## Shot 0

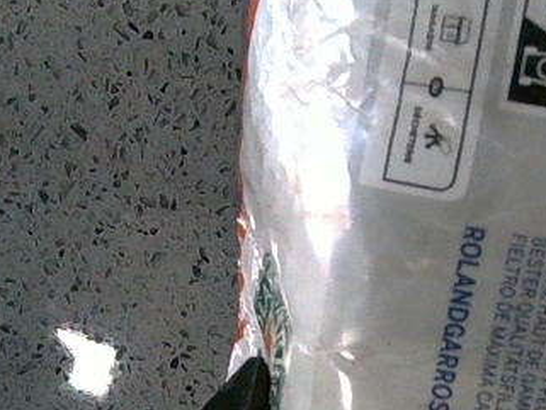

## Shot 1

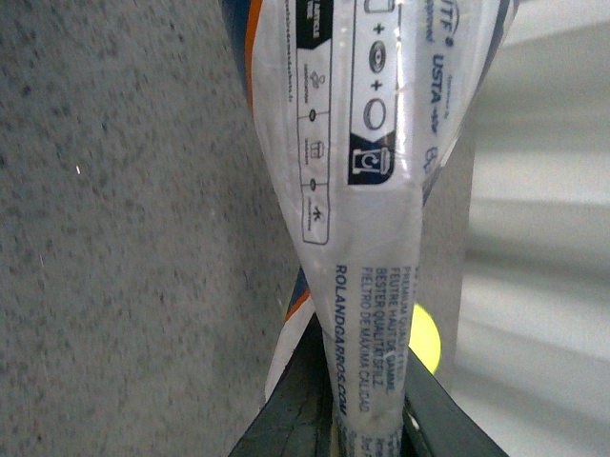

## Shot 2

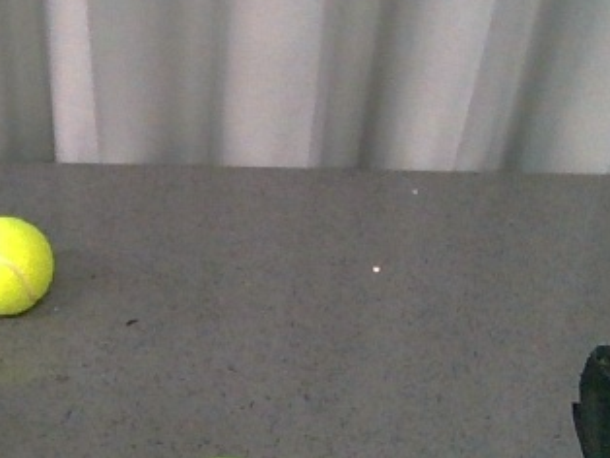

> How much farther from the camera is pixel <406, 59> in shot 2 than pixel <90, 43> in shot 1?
592 mm.
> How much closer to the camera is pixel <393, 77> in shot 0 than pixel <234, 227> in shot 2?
587 mm.
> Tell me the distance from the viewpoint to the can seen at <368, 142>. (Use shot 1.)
~57 mm.
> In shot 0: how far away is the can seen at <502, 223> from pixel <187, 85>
~99 mm.
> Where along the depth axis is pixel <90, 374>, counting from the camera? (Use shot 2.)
~485 mm.
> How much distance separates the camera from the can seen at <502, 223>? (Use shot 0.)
~60 mm.
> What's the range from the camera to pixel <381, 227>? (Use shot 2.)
~675 mm.
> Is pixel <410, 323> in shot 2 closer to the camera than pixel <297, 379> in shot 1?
No.
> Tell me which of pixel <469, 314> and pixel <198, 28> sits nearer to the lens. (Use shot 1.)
Pixel <198, 28>.
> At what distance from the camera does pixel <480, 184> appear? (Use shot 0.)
~60 mm.
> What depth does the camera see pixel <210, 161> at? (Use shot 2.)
~791 mm.
